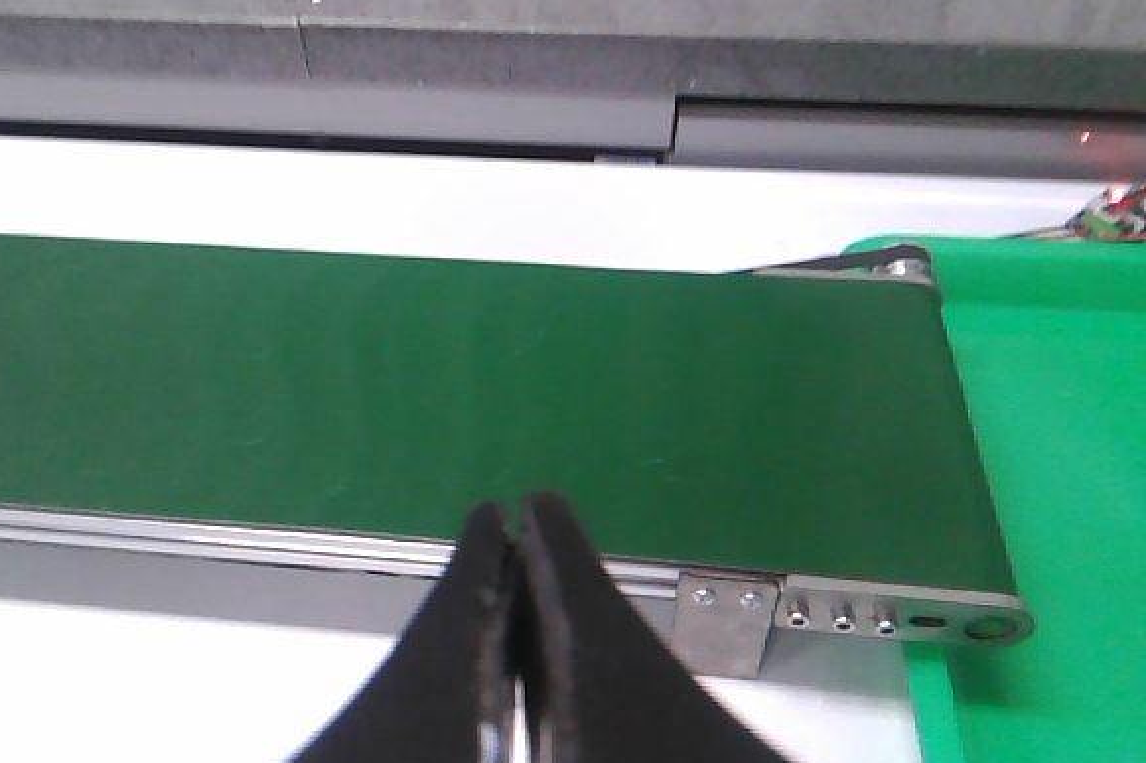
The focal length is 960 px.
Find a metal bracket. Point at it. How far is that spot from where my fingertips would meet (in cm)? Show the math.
Where the fingertips would meet: pixel (528, 573), depth ≈ 11.7 cm
Metal bracket: pixel (722, 616), depth ≈ 33.4 cm
Forward = object depth − fingertip depth = 33.4 − 11.7 = 21.7 cm
Right of the fingertips ≈ 6.8 cm
Down from the fingertips ≈ 7.3 cm
Distance = √(forward² + right² + down²) = √(21.7² + 6.8² + 7.3²) = 23.9 cm
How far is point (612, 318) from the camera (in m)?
0.40
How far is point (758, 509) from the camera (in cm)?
33.7
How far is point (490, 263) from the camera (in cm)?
42.8
